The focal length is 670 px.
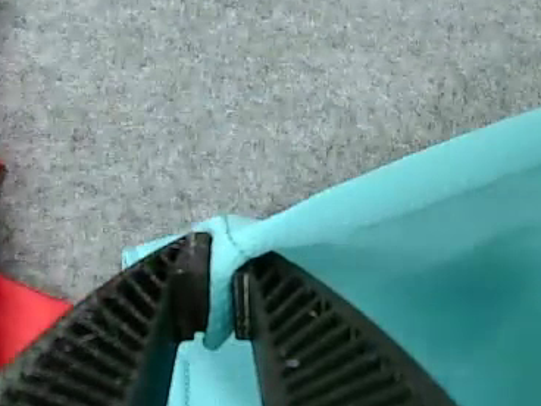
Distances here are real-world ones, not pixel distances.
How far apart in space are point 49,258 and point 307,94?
123 mm

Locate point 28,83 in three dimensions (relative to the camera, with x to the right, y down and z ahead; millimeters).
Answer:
(-103, -51, 279)

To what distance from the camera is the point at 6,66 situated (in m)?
0.28

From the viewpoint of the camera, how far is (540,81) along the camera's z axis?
27.9cm

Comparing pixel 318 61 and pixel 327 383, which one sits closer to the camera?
pixel 327 383

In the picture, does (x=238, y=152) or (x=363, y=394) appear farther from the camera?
(x=238, y=152)

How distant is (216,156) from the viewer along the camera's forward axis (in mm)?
270

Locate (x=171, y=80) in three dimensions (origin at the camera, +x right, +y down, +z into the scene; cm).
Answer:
(-4.2, -5.2, 27.9)

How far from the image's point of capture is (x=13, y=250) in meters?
0.26

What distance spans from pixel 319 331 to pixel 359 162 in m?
0.17

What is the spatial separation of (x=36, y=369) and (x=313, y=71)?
0.21 m

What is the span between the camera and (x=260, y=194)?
266mm

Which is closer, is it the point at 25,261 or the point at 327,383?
the point at 327,383

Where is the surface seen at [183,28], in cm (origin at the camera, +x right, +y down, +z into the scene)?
(-3.8, -7.6, 28.5)

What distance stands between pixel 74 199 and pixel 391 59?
5.66 inches

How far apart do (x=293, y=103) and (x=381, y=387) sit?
0.642 feet

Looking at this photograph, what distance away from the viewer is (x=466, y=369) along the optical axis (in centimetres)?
23.4

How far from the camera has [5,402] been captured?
8.7 cm

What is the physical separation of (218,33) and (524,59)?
0.13m

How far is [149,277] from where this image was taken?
118mm

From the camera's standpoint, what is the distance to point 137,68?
0.920 ft
